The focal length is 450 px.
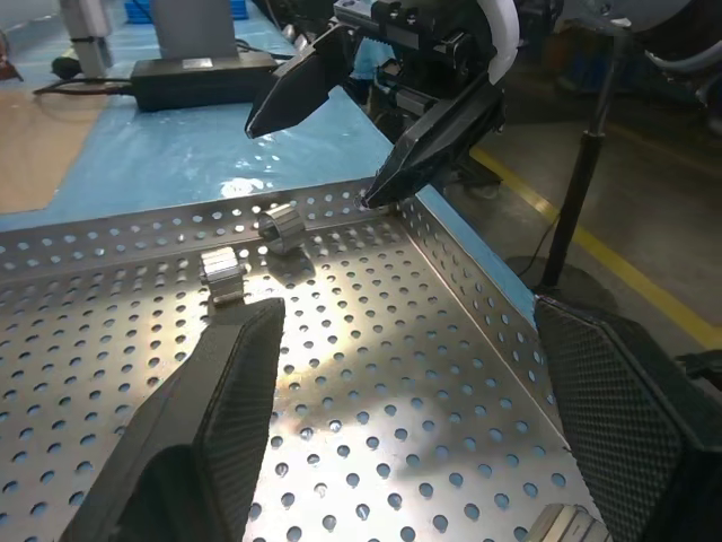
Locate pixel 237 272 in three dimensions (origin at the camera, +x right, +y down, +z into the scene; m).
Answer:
(-0.077, -0.003, 0.276)

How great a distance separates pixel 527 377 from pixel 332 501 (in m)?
0.121

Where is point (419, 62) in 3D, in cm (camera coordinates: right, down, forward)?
(2.9, -10.4, 21.1)

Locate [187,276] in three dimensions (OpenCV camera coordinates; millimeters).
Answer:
(-121, -1, 308)

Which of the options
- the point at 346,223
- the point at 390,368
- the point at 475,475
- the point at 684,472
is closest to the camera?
the point at 684,472

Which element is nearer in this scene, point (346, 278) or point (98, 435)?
point (98, 435)

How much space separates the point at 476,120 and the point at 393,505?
0.169 m

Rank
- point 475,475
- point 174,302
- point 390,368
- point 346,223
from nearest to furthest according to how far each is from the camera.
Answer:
1. point 475,475
2. point 390,368
3. point 174,302
4. point 346,223

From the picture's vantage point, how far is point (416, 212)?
338 mm

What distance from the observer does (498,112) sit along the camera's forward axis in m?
0.198

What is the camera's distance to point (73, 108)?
61.6 cm

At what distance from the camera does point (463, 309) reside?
0.287 m

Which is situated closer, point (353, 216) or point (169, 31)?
point (353, 216)

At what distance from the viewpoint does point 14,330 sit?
270 millimetres

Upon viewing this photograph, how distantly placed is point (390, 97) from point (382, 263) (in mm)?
124

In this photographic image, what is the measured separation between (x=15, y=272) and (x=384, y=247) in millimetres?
261

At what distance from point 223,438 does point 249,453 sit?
1.2 centimetres

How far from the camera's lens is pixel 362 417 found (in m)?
0.223

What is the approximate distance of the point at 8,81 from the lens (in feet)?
2.385

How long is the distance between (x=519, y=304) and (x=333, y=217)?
0.157 m

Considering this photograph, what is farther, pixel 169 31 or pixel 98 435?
pixel 169 31

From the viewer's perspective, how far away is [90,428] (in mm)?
215

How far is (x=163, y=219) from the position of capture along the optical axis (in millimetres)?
319
